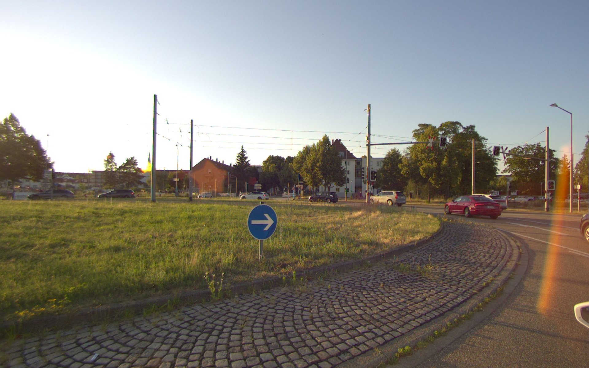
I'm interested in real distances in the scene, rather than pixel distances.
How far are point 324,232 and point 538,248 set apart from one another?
559cm

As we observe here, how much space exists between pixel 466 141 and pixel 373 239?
4980 cm

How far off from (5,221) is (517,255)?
13860 millimetres

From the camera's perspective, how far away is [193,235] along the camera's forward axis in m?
7.00

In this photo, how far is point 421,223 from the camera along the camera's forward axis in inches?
440

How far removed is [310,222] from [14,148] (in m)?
66.4

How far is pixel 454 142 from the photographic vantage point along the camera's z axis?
48139 mm

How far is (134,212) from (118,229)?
422 centimetres

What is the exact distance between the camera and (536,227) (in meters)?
13.0

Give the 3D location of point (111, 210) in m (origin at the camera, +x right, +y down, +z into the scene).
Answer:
(-7.13, 0.90, 11.63)

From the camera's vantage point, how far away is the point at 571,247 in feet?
27.0

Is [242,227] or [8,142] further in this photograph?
[8,142]

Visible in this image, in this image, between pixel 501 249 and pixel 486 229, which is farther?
pixel 486 229

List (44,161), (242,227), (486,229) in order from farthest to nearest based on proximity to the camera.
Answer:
(44,161) → (486,229) → (242,227)

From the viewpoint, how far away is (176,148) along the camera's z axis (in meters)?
61.1

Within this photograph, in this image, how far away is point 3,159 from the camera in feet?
180

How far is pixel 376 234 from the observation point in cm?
821

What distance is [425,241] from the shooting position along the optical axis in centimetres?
802

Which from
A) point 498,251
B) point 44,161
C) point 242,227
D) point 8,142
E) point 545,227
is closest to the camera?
point 242,227

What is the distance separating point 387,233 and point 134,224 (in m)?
7.25

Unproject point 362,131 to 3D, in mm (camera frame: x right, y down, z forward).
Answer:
(6186, -4997, 28635)

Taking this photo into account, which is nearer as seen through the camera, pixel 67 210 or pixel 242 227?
pixel 242 227

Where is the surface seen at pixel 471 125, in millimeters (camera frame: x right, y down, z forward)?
(29491, -9894, 50994)
